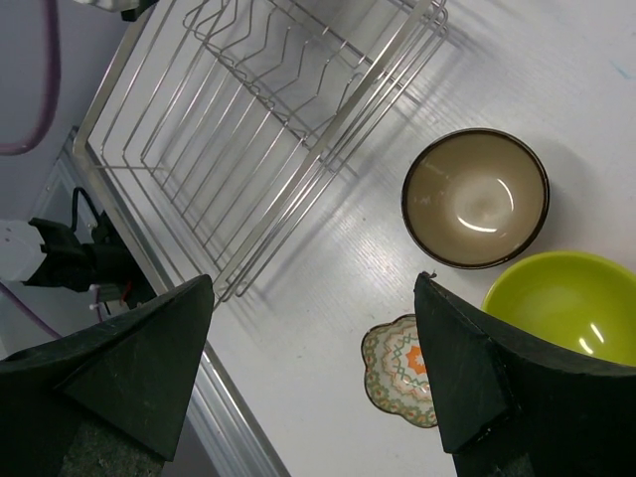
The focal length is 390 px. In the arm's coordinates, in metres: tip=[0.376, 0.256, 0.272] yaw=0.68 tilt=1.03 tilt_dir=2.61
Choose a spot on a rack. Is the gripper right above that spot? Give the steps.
Rack: pixel (248, 119)
Going straight down, the gripper lands at: (460, 269)
Offset right in the picture ≈ -0.257 m
Offset up in the picture ≈ 0.189 m
Picture right, in the arm's axes = (cos(yaw), sin(yaw)) = (cos(0.68), sin(0.68)) = (0.778, 0.629)
Picture up, in the arm's axes = (-sin(yaw), cos(yaw)) = (-0.629, 0.778)
Move = offset right * picture right + offset up * picture up = -0.257 * (0.778, 0.629) + 0.189 * (-0.629, 0.778) = (-0.319, -0.015) m
Target = tip + move = (0.376, 0.256) + (-0.319, -0.015) = (0.057, 0.241) m
Distance to move = sqrt((-0.319)^2 + (-0.015)^2) = 0.319 m
Lined up (within 0.02 m)? 0.319 >= 0.02, so no
